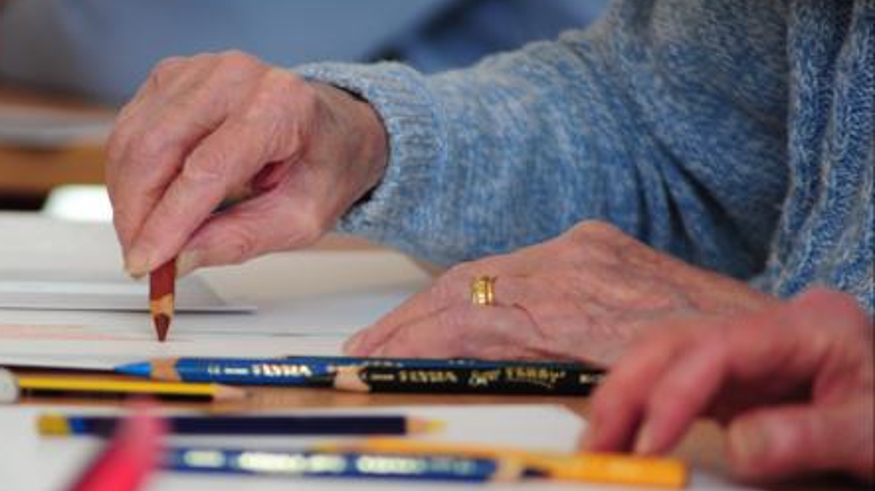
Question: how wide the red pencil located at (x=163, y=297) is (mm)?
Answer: About 10 mm.

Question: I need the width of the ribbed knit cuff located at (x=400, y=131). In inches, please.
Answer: That'd be about 3.3 in.

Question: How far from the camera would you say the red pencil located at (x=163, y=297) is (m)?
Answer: Roughly 1.476 m from the viewpoint.

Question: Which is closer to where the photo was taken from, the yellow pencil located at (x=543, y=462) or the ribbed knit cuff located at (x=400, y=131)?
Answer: The yellow pencil is in front.

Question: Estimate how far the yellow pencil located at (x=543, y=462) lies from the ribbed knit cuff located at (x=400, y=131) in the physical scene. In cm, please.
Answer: They're about 49.7 cm apart.

